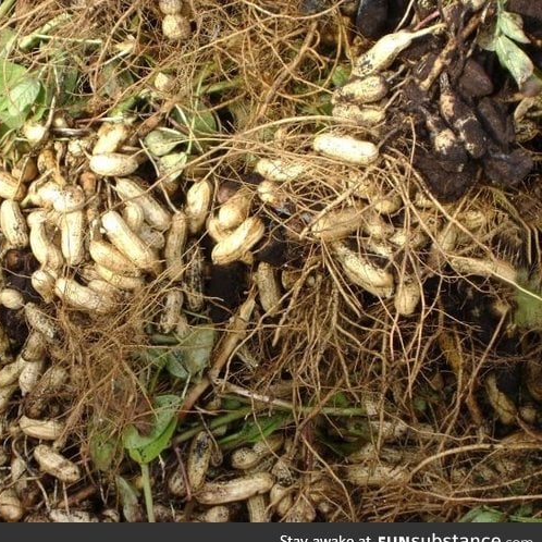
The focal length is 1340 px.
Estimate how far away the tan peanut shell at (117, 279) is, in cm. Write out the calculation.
Edges: (92, 267), (143, 284)
Real size ≈ 3.1 cm
Apparent size = √((143 - 92)² + (284 - 267)²) = 54 px
Distance = focal length · real size / apparent size = 1340 · 3.1 / 54 = 76.9 cm
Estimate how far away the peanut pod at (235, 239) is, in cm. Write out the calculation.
Edges: (213, 263), (263, 223)
Real size ≈ 3.7 cm
Apparent size = √((263 - 213)² + (263 - 223)²) = 64 px
Distance = focal length · real size / apparent size = 1340 · 3.7 / 64 = 77.5 cm
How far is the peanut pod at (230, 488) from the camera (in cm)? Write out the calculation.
Edges: (196, 497), (274, 482)
Real size ≈ 4.7 cm
Apparent size = √((274 - 196)² + (497 - 482)²) = 79 px
Distance = focal length · real size / apparent size = 1340 · 4.7 / 79 = 79.7 cm
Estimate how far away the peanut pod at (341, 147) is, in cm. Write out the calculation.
Edges: (313, 140), (377, 157)
Real size ≈ 3.7 cm
Apparent size = √((377 - 313)² + (157 - 140)²) = 66 px
Distance = focal length · real size / apparent size = 1340 · 3.7 / 66 = 75.1 cm
